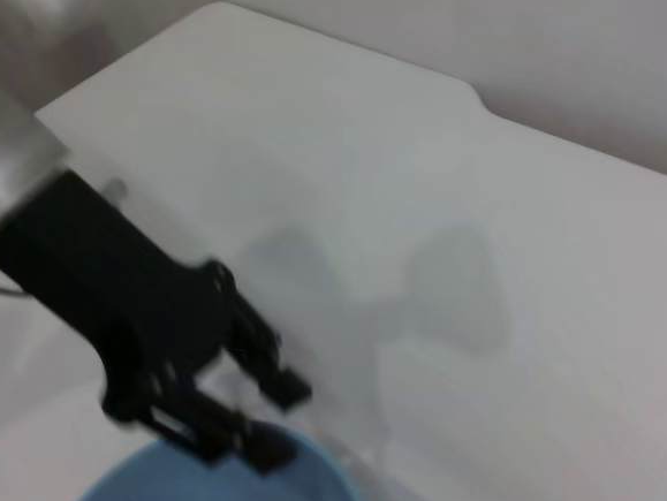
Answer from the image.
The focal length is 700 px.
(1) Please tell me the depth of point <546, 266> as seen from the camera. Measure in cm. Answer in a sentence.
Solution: Seen from the camera, point <546, 266> lies at a depth of 39.3 cm.
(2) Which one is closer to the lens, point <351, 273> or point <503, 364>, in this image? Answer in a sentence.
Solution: In the depth comparison of point <351, 273> and point <503, 364>, the closer one is point <503, 364>.
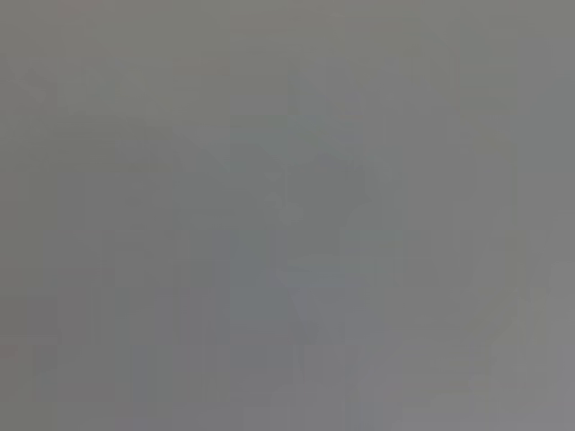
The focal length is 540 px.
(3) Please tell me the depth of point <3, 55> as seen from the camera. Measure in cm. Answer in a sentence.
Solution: Seen from the camera, point <3, 55> lies at a depth of 17.1 cm.
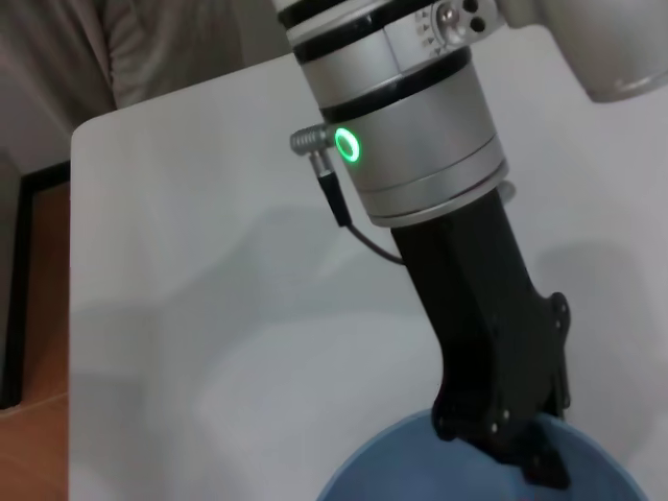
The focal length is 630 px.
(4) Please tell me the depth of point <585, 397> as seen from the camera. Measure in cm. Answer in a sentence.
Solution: Seen from the camera, point <585, 397> lies at a depth of 36.6 cm.
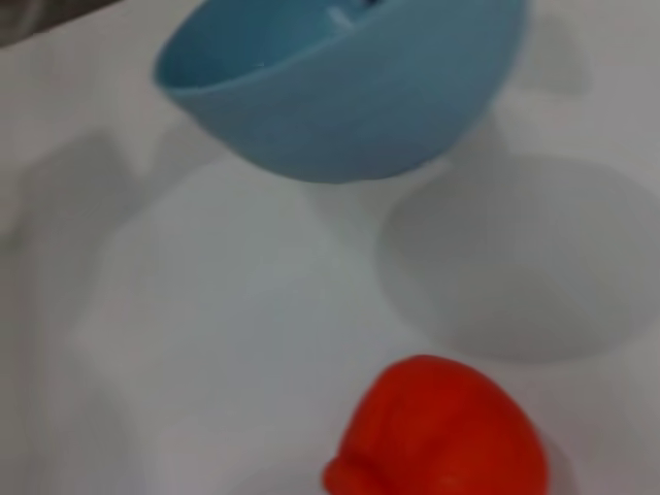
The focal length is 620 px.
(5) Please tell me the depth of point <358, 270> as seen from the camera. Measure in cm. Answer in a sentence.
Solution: Seen from the camera, point <358, 270> lies at a depth of 35.2 cm.
